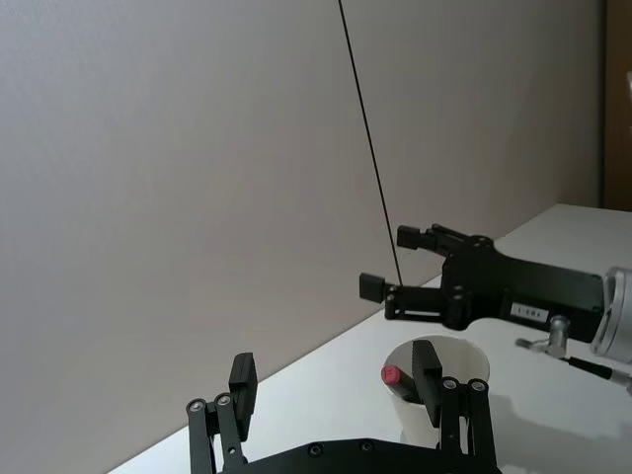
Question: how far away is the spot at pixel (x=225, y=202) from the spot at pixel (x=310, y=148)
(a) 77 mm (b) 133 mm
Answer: b

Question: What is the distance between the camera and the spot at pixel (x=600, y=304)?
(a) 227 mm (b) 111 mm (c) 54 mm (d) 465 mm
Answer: a

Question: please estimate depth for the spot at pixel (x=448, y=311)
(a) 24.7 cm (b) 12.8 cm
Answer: a

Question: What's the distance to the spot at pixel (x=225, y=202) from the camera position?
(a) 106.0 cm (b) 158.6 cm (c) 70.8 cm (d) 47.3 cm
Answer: d

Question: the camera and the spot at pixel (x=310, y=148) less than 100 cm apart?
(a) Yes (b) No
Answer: a

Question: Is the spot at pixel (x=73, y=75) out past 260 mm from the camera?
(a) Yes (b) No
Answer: a

